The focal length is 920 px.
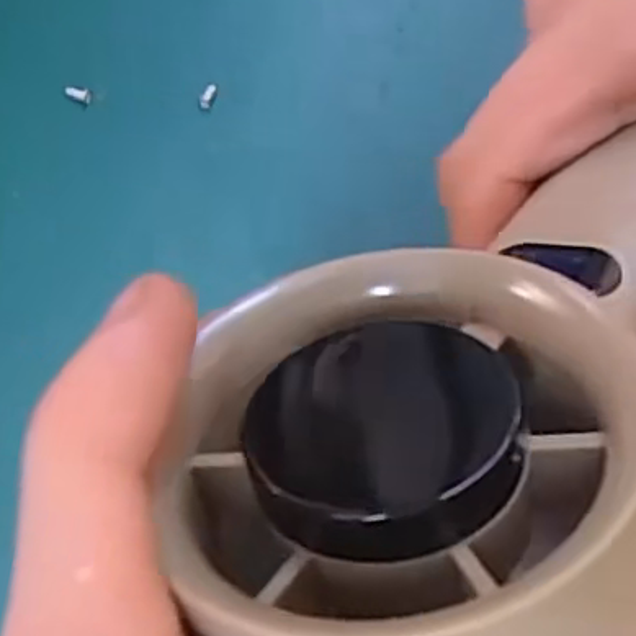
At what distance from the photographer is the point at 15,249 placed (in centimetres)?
21.9

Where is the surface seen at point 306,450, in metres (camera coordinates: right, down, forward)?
(-0.001, 0.015, 0.105)

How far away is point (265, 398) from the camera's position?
10.9 cm

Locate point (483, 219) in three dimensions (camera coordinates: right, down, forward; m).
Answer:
(0.028, -0.017, 0.156)

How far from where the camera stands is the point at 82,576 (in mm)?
82

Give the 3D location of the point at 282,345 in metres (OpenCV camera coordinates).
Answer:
(-0.005, 0.004, 0.123)

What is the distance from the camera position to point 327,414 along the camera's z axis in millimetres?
108

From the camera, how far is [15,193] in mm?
218

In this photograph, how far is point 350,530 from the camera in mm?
99

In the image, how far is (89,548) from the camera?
0.275 ft

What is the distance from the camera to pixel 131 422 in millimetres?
91

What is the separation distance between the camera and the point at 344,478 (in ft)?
0.339
